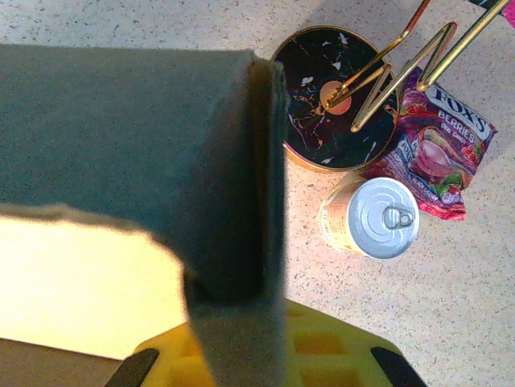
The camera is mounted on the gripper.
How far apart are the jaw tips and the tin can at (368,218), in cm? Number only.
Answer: 21.6
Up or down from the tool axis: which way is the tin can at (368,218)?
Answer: down
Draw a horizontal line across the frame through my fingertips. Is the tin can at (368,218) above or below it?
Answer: above
